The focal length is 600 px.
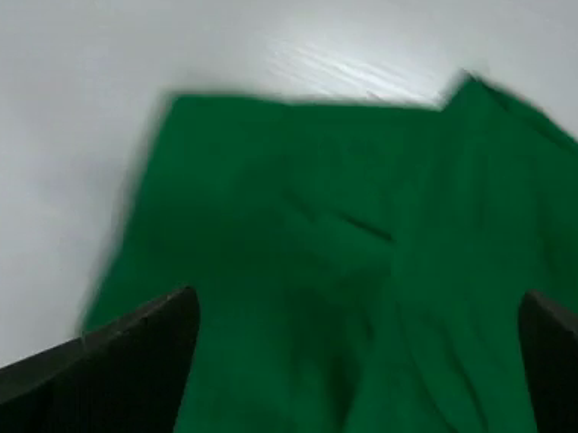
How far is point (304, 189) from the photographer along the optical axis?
1.150 ft

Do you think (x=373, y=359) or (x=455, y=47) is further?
(x=373, y=359)

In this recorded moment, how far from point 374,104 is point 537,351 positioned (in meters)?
0.226

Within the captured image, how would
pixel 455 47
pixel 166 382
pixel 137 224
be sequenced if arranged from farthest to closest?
pixel 137 224, pixel 455 47, pixel 166 382

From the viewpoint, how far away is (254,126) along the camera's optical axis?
363 mm

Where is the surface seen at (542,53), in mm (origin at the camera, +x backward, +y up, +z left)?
(-283, 81, -126)

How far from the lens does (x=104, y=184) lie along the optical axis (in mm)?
424

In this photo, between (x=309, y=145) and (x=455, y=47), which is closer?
(x=455, y=47)

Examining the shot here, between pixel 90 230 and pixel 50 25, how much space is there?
14.0 centimetres

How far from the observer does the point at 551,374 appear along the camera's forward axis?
0.359 ft

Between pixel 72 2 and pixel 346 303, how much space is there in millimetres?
268

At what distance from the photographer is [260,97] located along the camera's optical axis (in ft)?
1.180

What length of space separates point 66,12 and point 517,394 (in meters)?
0.372

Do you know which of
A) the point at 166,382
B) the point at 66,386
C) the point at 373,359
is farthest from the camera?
the point at 373,359

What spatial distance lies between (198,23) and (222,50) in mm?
24

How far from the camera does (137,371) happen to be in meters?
0.114

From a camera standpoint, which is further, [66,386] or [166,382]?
[166,382]

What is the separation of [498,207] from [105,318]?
0.899ft

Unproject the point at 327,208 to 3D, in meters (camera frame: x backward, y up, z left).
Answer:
(-0.344, 0.004, -0.023)

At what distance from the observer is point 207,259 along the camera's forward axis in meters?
0.389

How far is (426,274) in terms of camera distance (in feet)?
1.057

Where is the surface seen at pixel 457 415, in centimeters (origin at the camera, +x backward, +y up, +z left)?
(-31.9, -11.0, -9.3)

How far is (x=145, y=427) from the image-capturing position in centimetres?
11.9
